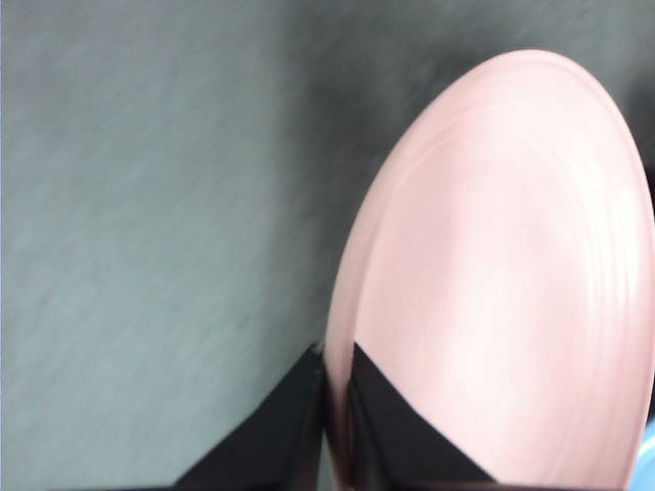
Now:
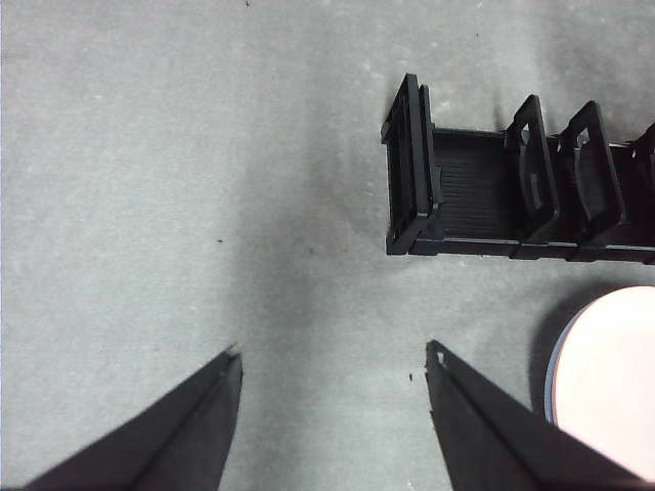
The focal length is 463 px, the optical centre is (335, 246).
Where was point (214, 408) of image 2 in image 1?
on the gripper
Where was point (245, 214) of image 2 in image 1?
[267, 287]
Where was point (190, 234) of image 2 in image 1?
[207, 314]
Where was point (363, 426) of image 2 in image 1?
out of view
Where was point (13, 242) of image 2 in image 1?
[16, 328]
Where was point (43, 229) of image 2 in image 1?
[45, 312]
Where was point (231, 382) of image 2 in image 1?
on the gripper
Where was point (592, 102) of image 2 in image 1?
out of view
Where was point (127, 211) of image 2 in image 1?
[134, 287]
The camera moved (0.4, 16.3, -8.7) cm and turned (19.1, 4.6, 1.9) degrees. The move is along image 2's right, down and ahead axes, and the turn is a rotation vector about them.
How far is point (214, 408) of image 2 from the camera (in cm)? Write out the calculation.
Same point in image 1: it moves with the camera, so can't triangulate
Depth ≈ 9.9 cm
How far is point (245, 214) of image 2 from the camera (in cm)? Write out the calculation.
Same point in image 1: (267, 287)
Lens distortion: small
Without the rotation = (267, 287) rotated by (-19.1, -4.6, -1.9) degrees = (224, 459)
Parallax in y = 459 - 214 = 245 px
Pixels from centre = 459 - 246 = 213 px
Depth = (focal length × move down - pixels from centre × move ahead) / parallax = (463 × 16.3 - 213 × (-8.7)) / 245 = (7546.9 - (-1853.1)) / 245 = 9400 / 245 = 38.4 cm
